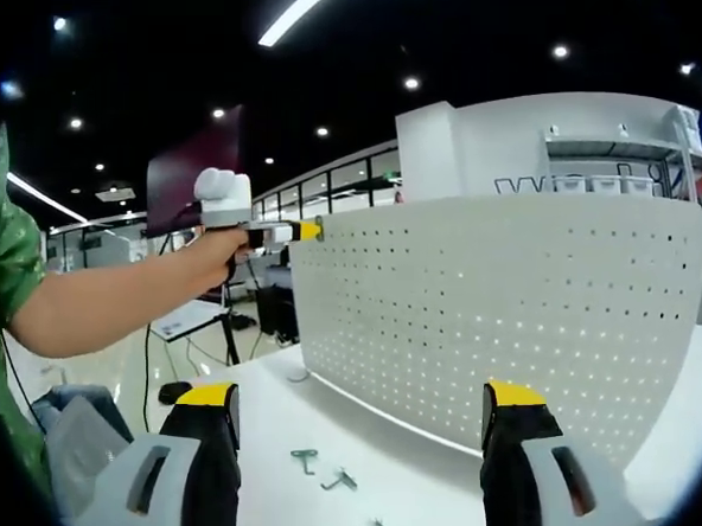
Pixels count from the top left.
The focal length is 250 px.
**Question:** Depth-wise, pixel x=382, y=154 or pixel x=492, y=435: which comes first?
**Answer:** pixel x=492, y=435

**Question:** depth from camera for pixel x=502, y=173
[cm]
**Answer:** 217.4 centimetres

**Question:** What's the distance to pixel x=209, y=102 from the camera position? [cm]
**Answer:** 228.4 centimetres

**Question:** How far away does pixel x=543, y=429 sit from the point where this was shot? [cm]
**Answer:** 4.7 centimetres

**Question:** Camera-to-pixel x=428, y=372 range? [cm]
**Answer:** 32.3 centimetres

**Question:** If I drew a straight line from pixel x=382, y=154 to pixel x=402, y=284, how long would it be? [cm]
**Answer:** 401.4 centimetres

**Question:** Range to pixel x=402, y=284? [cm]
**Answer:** 34.0 centimetres

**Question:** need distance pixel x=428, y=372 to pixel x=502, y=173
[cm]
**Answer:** 261.3 centimetres

